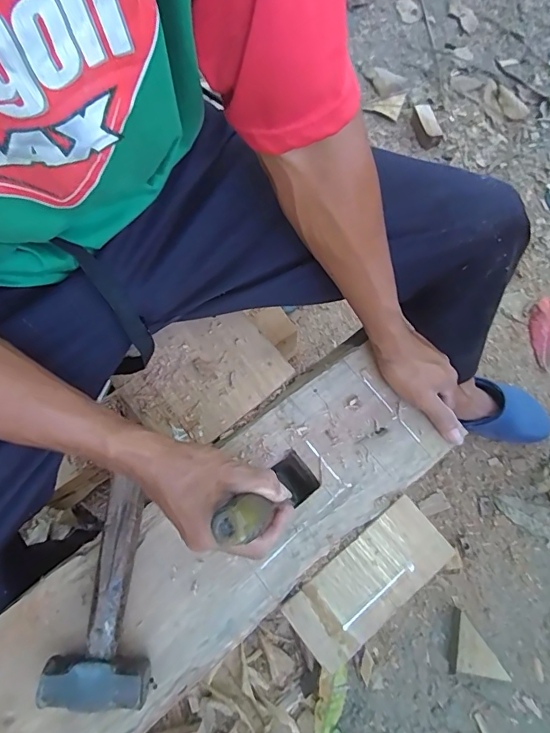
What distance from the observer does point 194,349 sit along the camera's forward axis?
522mm

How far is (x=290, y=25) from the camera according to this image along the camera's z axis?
0.24m

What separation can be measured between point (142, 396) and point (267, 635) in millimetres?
504

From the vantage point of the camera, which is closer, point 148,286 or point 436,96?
point 148,286

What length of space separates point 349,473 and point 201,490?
0.19 metres

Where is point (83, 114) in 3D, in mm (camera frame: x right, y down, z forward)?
(-103, -136, 240)

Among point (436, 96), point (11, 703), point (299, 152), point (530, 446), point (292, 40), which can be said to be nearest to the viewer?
point (292, 40)

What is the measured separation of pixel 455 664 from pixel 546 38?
147.2 centimetres

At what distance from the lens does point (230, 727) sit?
70.6 centimetres

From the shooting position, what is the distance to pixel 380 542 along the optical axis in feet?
1.49

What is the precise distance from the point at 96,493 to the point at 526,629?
760 millimetres

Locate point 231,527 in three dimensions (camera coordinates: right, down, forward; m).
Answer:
(-0.031, 0.113, 0.313)

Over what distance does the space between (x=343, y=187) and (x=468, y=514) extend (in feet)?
2.26

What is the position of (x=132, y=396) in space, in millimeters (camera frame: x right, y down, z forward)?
(-162, 34, 504)

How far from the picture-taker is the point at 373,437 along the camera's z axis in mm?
487

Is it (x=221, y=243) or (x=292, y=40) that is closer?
(x=292, y=40)

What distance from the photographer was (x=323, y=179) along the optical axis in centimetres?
33.5

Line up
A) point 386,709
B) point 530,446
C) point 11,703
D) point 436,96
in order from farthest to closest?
point 436,96 > point 530,446 > point 386,709 > point 11,703

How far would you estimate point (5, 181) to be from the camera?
270 mm

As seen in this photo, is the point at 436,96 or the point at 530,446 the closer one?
the point at 530,446

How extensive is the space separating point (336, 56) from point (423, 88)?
1.03 m

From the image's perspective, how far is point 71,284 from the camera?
39.8 cm

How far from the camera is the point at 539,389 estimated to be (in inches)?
34.64
